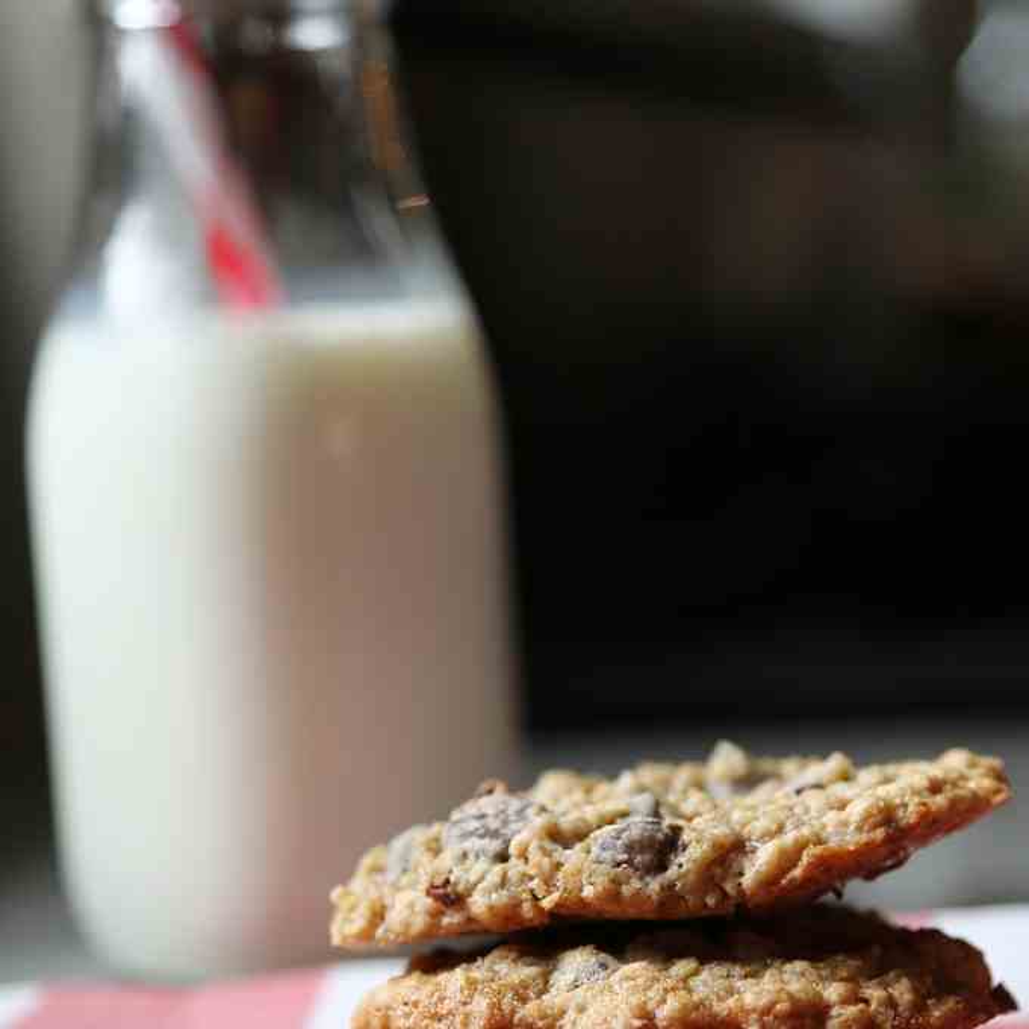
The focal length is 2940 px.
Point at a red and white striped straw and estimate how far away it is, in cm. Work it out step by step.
Pixel: (211, 173)
Edge pixels: (162, 31), (256, 306)
Apparent size = √((256 − 162)² + (306 − 31)²) = 291 px
True size ≈ 4.2 cm
Distance = focal length × true size / apparent size = 2940 × 4.2 / 291 = 42.4 cm
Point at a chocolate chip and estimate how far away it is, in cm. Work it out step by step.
Pixel: (488, 825)
Edge pixels: (444, 845), (534, 805)
Apparent size = √((534 − 444)² + (845 − 805)²) = 98 px
True size ≈ 1.1 cm
Distance = focal length × true size / apparent size = 2940 × 1.1 / 98 = 33.0 cm
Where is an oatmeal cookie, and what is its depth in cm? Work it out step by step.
Pixel: (659, 843)
Edge pixels: (336, 893), (1004, 789)
Apparent size = √((1004 − 336)² + (893 − 789)²) = 676 px
True size ≈ 7.0 cm
Distance = focal length × true size / apparent size = 2940 × 7.0 / 676 = 30.4 cm
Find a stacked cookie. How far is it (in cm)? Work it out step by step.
Pixel: (677, 901)
Edge pixels: (338, 925), (1004, 798)
Apparent size = √((1004 − 338)² + (925 − 798)²) = 678 px
True size ≈ 7.1 cm
Distance = focal length × true size / apparent size = 2940 × 7.1 / 678 = 30.8 cm
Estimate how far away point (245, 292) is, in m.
0.425
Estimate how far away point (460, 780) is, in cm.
43.8
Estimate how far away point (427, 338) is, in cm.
43.4
